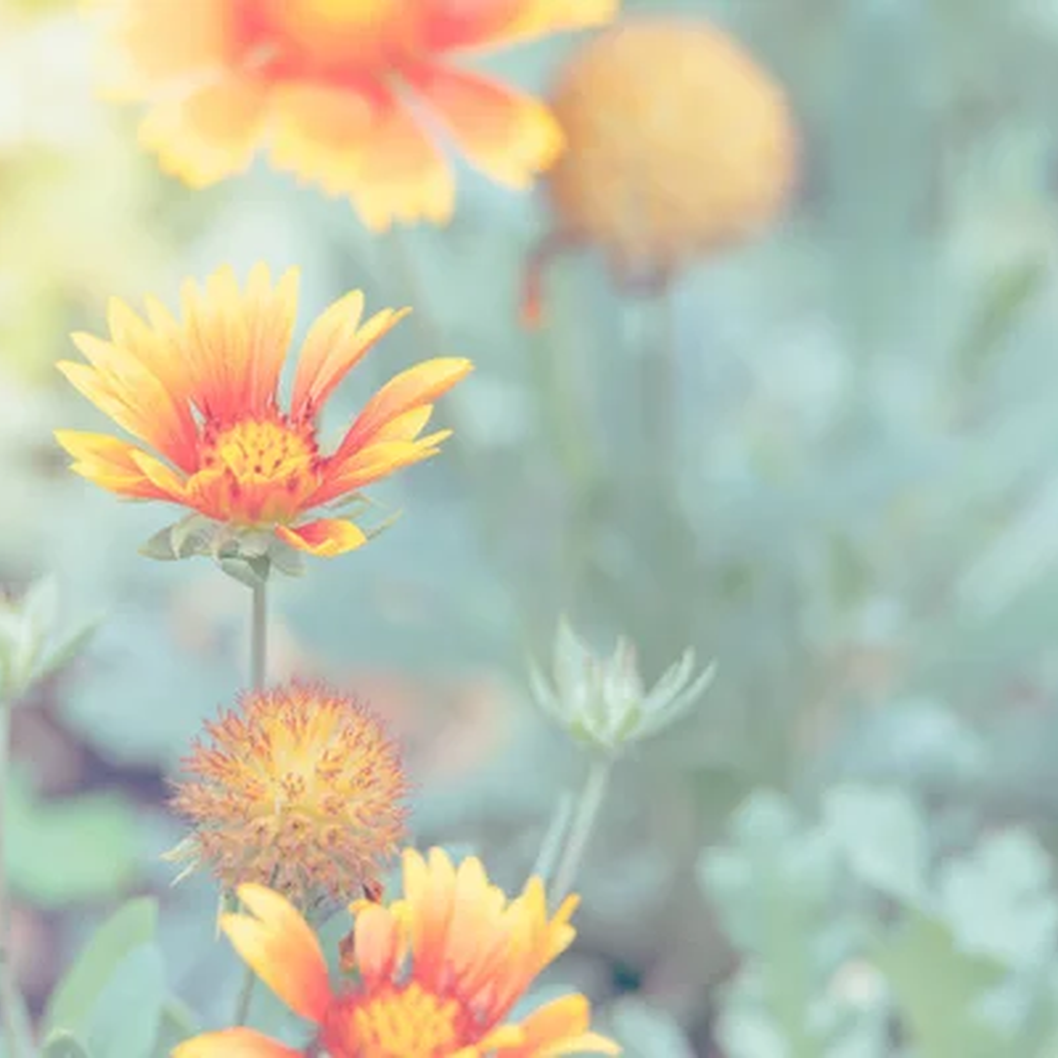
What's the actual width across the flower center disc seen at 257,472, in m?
0.019
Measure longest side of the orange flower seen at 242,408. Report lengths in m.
0.059
